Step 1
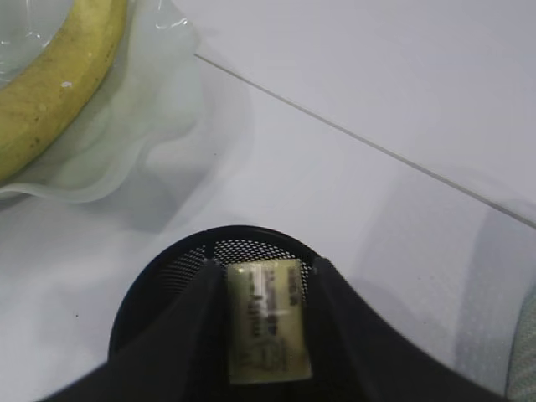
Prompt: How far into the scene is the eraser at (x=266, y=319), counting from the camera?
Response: About 10.8 cm.

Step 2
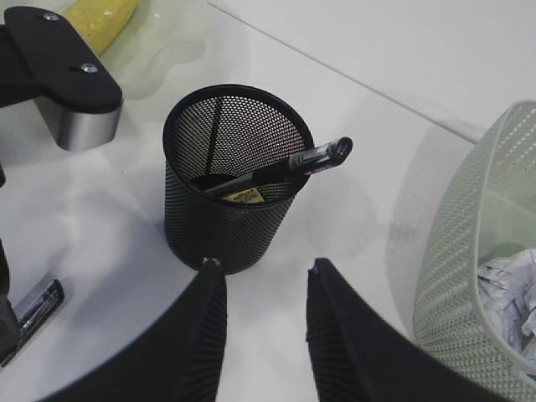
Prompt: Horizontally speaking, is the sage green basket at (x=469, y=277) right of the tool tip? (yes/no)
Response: Yes.

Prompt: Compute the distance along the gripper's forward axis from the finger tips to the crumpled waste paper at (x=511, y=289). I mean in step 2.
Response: About 13.0 cm.

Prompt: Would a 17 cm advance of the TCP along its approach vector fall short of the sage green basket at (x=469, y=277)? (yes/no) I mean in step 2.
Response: No.

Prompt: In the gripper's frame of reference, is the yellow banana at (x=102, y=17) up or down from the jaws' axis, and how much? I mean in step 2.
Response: 5.7 cm up.

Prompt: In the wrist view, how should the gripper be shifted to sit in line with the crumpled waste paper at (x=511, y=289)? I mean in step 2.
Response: 17.4 cm to the right, then 11.4 cm down.

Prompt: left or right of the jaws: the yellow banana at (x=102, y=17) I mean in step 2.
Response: Left.

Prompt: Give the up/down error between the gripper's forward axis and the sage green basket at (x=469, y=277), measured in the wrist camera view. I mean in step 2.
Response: 6.5 cm down.

